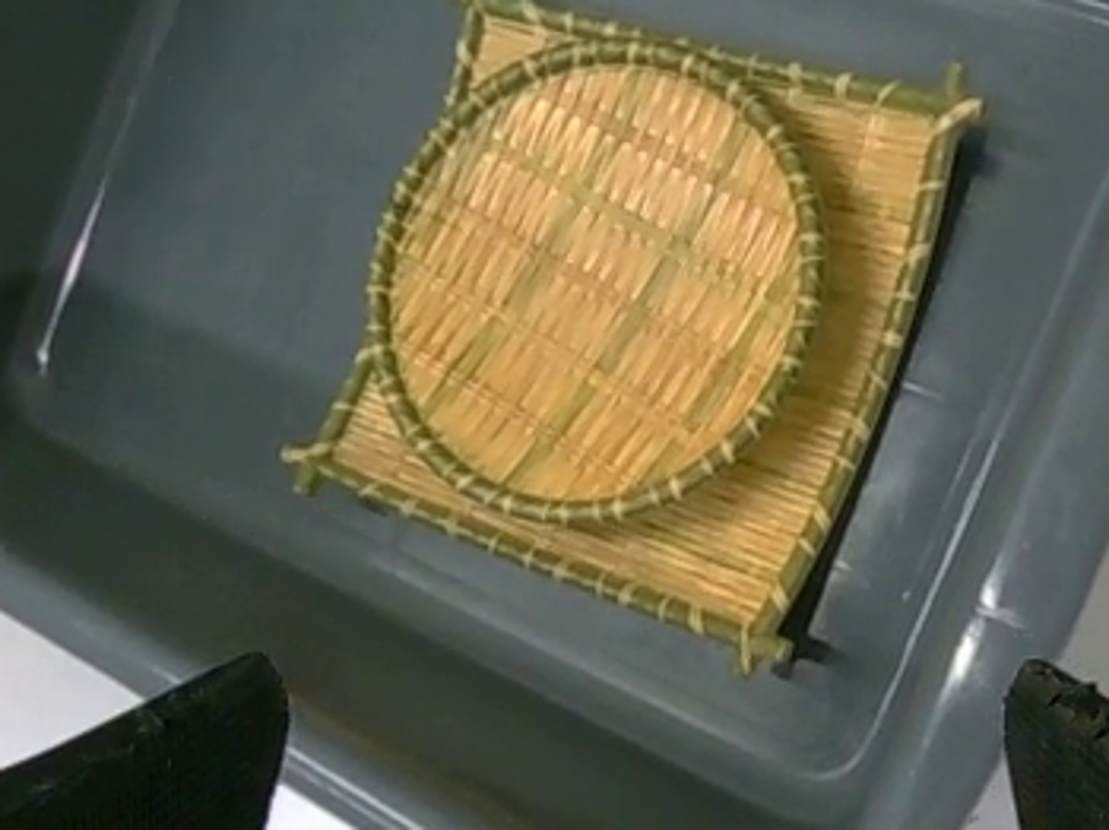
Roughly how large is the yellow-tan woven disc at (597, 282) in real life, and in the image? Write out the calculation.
Physical size ≈ 17.4 cm
Endpoints: (597, 45), (597, 517)
Size in pixels = 517 - 45 = 472 px
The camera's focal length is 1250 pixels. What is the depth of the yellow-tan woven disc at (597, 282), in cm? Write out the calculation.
Distance = focal length * physical size / size in pixels = 1250 * 17.4 / 472 = 46.1 cm
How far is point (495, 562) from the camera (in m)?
0.495
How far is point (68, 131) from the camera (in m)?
0.562
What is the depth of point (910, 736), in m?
0.305
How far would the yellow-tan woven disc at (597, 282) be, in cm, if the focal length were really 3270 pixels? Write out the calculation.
Distance = focal length * physical size / size in pixels = 3270 * 17.4 / 472 = 120.5 cm
